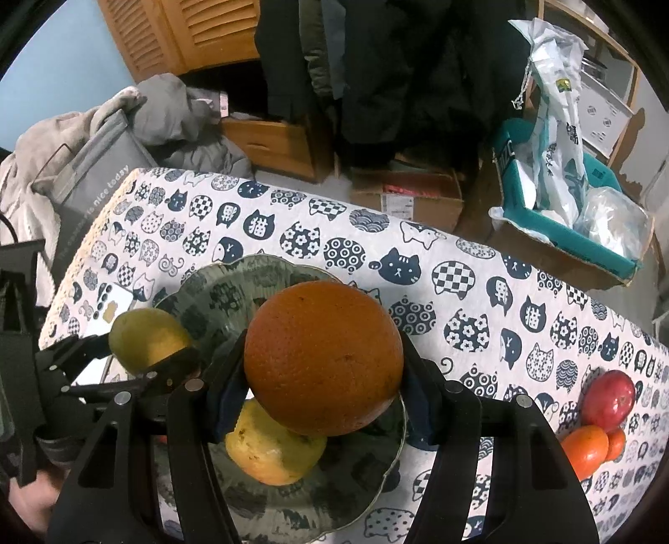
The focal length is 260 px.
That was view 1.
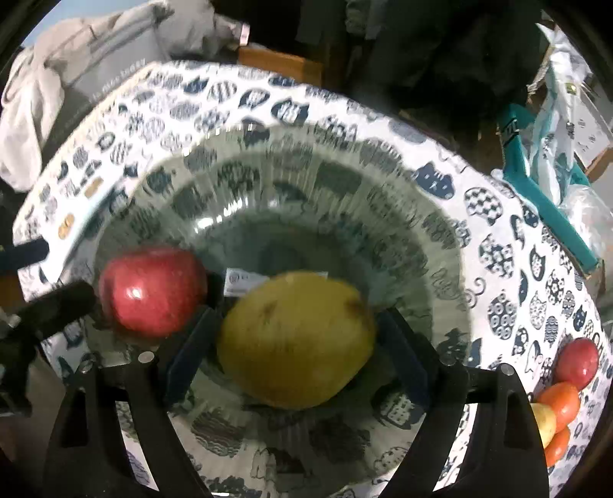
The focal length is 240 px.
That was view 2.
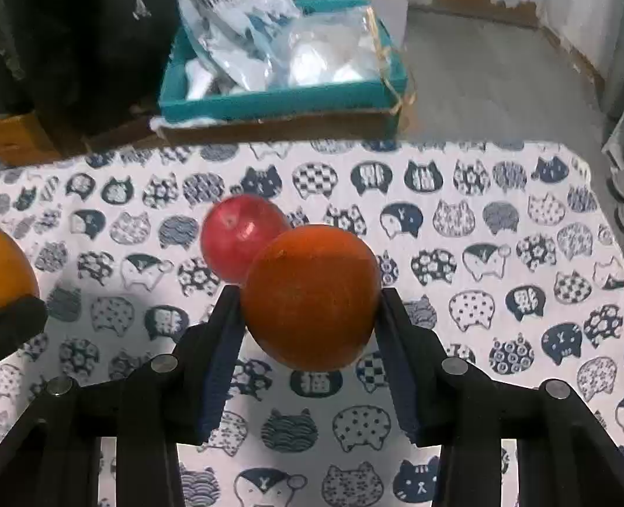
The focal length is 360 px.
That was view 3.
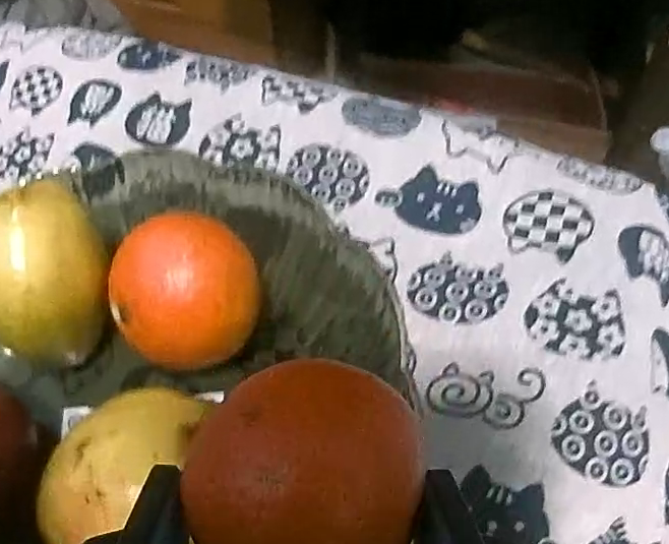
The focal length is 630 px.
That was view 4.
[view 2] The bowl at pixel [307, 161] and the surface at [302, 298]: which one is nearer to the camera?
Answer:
The surface at [302, 298].
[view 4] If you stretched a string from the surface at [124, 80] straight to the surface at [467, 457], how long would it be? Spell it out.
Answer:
Twenty-seven centimetres.
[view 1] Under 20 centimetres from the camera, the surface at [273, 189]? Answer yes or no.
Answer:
No.
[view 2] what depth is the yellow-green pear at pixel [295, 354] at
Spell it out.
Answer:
Nine centimetres.
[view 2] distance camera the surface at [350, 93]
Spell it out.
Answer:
Fifty-seven centimetres.
